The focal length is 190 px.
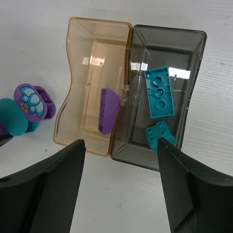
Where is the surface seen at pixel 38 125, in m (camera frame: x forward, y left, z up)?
(0.338, 0.135, -0.016)

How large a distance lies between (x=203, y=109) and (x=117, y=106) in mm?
119

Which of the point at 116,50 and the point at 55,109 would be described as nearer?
the point at 116,50

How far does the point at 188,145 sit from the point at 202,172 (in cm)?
20.2

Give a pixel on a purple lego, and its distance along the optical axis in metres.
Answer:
[107, 111], 0.260 metres

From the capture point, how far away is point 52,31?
1.032 ft

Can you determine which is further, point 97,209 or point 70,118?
point 97,209

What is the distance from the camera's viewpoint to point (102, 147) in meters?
0.263

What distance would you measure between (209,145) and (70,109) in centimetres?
20.3

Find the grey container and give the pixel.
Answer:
[194,59]

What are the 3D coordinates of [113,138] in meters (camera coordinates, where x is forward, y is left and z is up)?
(0.231, 0.004, -0.027)

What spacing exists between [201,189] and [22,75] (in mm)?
350

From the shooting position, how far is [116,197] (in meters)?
0.309

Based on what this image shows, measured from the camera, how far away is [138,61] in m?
0.256

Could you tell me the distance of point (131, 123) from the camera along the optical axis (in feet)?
0.933

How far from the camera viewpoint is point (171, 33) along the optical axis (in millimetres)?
207

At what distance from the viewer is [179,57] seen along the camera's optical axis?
260 mm

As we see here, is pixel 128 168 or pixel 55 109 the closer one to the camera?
pixel 128 168

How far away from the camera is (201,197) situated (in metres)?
0.059
